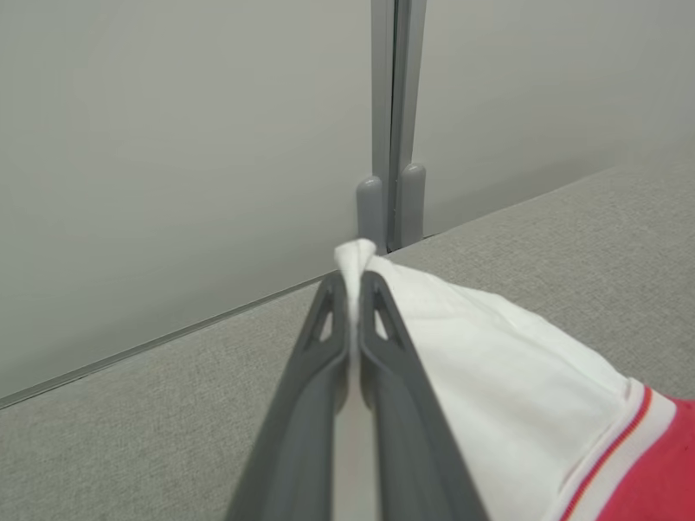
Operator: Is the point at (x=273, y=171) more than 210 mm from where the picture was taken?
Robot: Yes
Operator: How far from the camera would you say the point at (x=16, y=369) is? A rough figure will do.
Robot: 562 mm
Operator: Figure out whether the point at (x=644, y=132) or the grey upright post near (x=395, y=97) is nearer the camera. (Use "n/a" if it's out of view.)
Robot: The grey upright post near (x=395, y=97)
